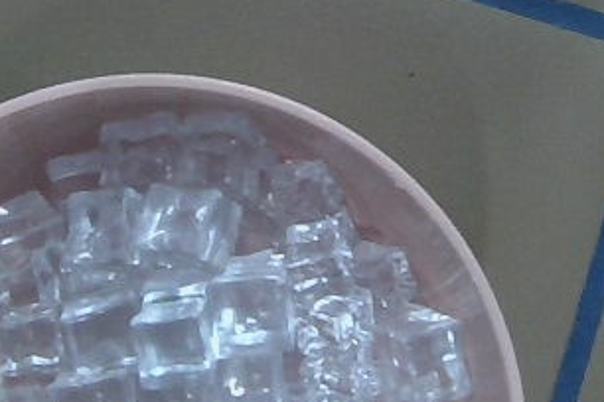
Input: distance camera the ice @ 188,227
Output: 27.7 centimeters
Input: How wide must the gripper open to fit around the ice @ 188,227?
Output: 3.1 centimeters
